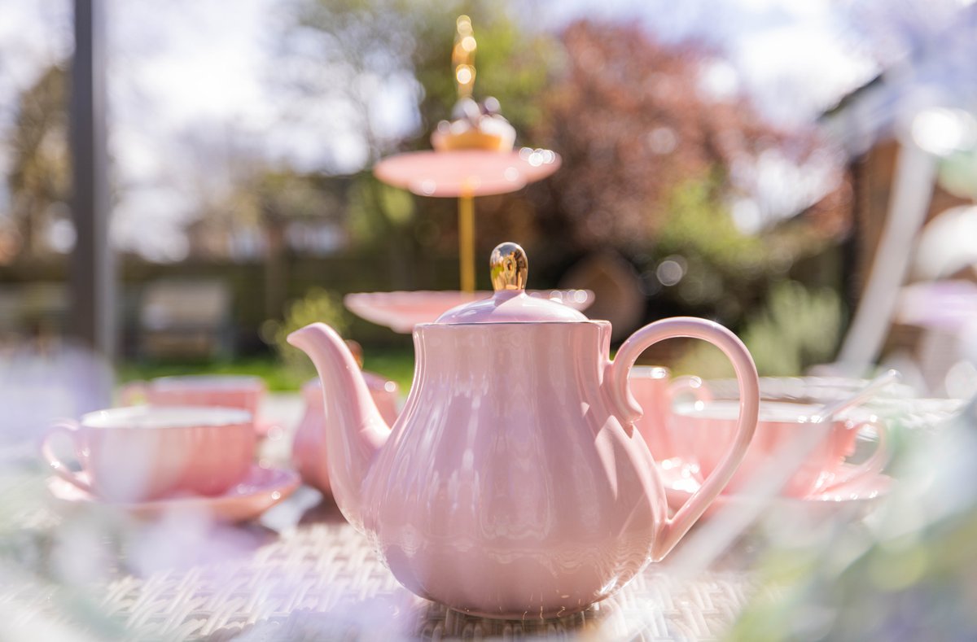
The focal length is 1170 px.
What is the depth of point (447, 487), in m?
0.553
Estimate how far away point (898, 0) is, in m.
0.386
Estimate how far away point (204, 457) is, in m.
0.705
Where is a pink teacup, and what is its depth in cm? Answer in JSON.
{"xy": [776, 444], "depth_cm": 66.4}
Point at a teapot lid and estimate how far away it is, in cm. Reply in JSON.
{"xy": [509, 295], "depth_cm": 60.8}
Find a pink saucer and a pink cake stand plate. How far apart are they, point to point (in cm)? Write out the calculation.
Pink saucer: pixel (215, 506), depth: about 68.8 cm
Pink cake stand plate: pixel (436, 303), depth: about 83.0 cm
Offset across the image: about 17.4 cm
Depth offset = 83.0 - 68.8 = 14.2 cm
Distance = sqrt(offset across the image^2 + depth offset^2) = sqrt(17.4^2 + 14.2^2) = 22.5 cm
